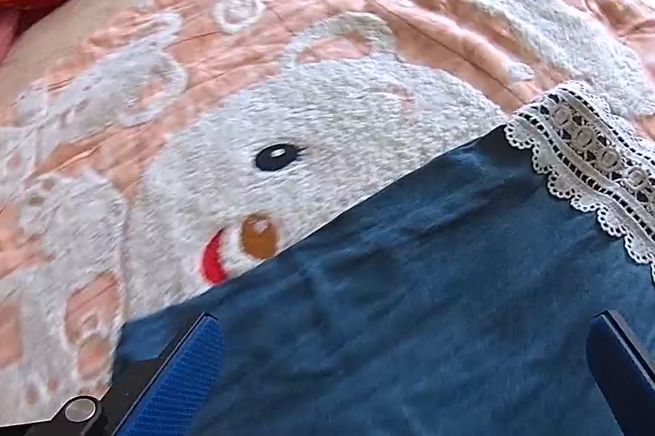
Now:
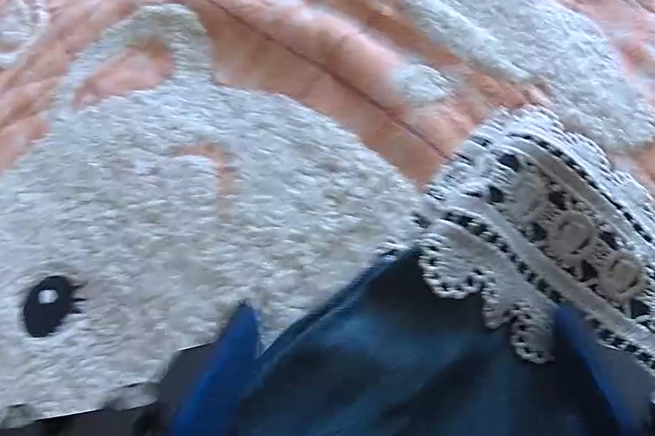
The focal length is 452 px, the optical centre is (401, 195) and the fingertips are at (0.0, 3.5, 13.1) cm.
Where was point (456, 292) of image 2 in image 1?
[519, 145]
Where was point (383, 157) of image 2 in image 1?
[494, 102]
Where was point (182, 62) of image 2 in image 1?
[376, 47]
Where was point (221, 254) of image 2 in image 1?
[401, 134]
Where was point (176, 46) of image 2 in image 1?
[371, 38]
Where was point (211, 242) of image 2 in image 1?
[395, 129]
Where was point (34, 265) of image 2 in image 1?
[267, 137]
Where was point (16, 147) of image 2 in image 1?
[250, 78]
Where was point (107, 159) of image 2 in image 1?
[327, 90]
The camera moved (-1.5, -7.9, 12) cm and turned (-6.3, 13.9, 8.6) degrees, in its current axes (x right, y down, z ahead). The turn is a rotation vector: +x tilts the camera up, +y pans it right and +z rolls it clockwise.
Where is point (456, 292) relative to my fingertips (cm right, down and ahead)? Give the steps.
Match in image 1: (519, 145)
Lens distortion: small
Corrected for the turn = (519, 145) rotated by (6.3, -13.9, -8.6) degrees = (396, 87)
Shift in y = 87 − 292 = -205 px
Pixels from centre = 87 − 195 = -108 px
Depth = (focal length × move down − pixels from centre × move ahead) ÷ shift = (452 × (-7.9) − (-108) × 12) ÷ (-205) = (-3570.8 − (-1296)) ÷ (-205) = -2274.8 ÷ (-205) = 11.1 cm
Right of the camera = (x − centre x) × depth ÷ focal length = (456 − 401) × 11.1 ÷ 452 = 1.4 cm
Down from the camera = (y − centre y) × depth ÷ focal length = (292 − 195) × 11.1 ÷ 452 = 2.4 cm
From the fingertips = (right, down, depth) − fingertips = (1.4, 2.4, 11.1) − (0.0, 3.5, 13.1) = (1.4, -1.1, -2.0) cm
Between the fingers? maybe
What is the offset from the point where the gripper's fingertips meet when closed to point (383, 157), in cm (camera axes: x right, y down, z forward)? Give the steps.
Match in image 1: (494, 102)
Lens distortion: small
Corrected for the turn = (494, 102) rotated by (6.3, -13.9, -8.6) degrees = (366, 46)
Shift in y = 46 − 157 = -111 px
Pixels from centre = 46 − 195 = -149 px
Depth = (focal length × move down − pixels from centre × move ahead) ÷ shift = (452 × (-7.9) − (-149) × 12) ÷ (-111) = (-3570.8 − (-1788)) ÷ (-111) = -1782.8 ÷ (-111) = 16.1 cm
Right of the camera = (x − centre x) × depth ÷ focal length = (383 − 401) × 16.1 ÷ 452 = -0.6 cm
Down from the camera = (y − centre y) × depth ÷ focal length = (157 − 195) × 16.1 ÷ 452 = -1.4 cm
From the fingertips = (right, down, depth) − fingertips = (-0.6, -1.4, 16.1) − (0.0, 3.5, 13.1) = (-0.6, -4.9, 3.0) cm
Between the fingers? no
